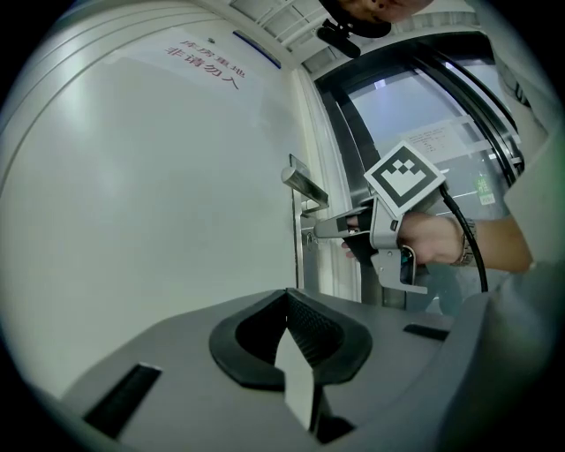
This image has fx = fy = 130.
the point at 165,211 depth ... 105 millimetres
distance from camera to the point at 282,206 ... 239 millimetres
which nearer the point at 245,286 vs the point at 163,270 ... the point at 163,270
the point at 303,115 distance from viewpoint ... 403 millimetres
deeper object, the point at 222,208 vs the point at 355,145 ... the point at 355,145
